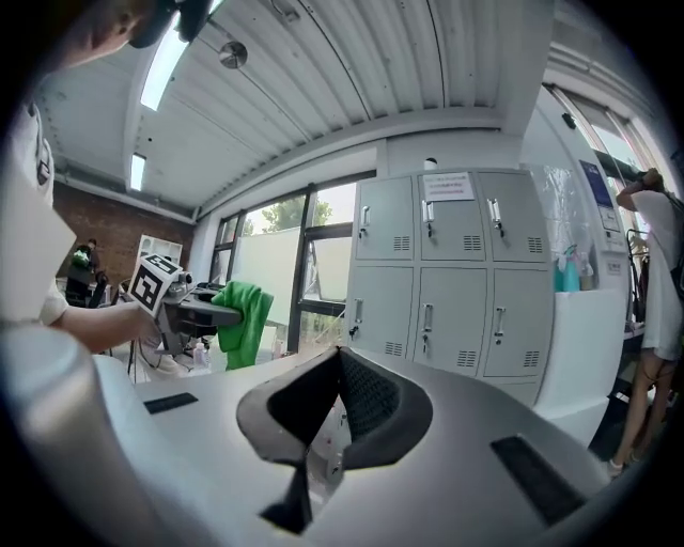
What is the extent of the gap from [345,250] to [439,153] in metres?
1.28

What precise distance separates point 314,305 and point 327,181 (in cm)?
150.4

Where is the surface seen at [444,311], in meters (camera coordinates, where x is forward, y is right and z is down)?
(0.574, 0.403, 0.165)

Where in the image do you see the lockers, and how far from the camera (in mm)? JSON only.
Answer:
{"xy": [449, 283], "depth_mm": 581}

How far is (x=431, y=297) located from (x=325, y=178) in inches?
72.19

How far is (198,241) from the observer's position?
8.988 ft

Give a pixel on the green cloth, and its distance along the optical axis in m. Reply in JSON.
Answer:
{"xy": [247, 321], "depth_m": 0.245}

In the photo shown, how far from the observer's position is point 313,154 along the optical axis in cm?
153.8

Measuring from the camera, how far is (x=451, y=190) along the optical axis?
615mm

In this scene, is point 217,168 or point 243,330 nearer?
point 243,330

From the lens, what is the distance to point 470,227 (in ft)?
1.86

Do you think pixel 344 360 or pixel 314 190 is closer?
pixel 344 360

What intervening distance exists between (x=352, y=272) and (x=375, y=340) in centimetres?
32.9

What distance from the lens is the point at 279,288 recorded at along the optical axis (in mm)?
1978

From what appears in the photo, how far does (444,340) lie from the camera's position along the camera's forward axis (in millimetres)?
556

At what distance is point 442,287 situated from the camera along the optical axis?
59.0 centimetres

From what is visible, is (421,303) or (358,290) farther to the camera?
(358,290)

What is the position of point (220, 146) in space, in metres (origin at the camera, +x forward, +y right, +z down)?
(1.422, -1.519, -1.534)

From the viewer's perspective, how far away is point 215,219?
2.73m
